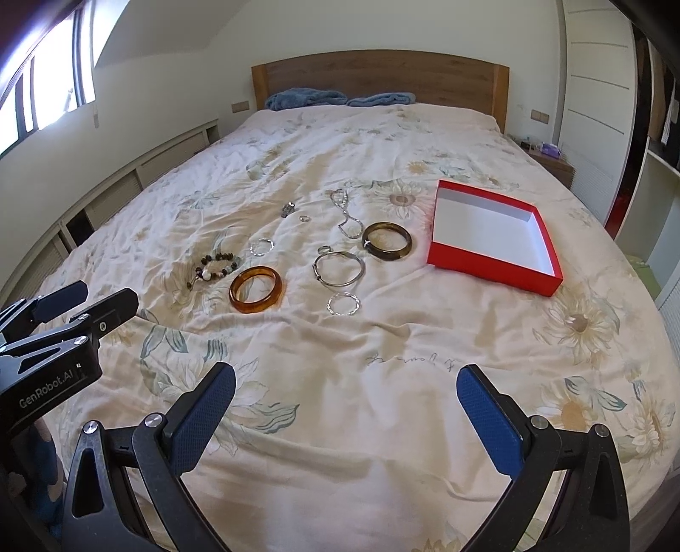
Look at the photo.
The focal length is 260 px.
Locate the flowered bedspread and estimate the distance from the camera (millimetres).
(382, 382), 237 millimetres

Distance of the red box from the lens?
Around 384 millimetres.

